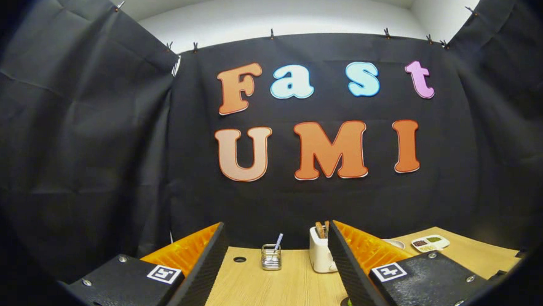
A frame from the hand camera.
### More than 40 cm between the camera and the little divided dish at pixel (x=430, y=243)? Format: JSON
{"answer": true}

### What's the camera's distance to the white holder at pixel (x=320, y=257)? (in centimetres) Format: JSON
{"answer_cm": 53.5}

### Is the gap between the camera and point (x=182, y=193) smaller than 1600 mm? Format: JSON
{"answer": true}

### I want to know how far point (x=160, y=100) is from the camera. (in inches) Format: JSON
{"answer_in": 38.2}

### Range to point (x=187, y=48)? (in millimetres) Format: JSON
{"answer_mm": 1260}

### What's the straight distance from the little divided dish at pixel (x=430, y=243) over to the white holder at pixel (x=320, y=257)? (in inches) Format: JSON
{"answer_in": 21.0}

